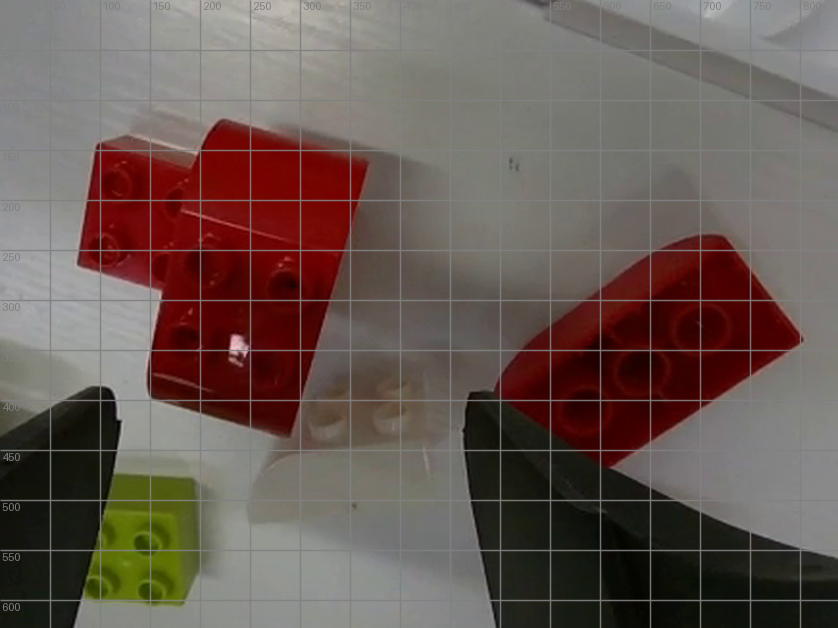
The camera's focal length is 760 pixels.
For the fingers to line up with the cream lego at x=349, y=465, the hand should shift 13 mm right.
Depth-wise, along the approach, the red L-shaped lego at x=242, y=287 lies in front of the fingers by 22 mm.
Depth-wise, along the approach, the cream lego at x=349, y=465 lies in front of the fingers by 7 mm.
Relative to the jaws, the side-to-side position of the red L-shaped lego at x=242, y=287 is 9 mm left.
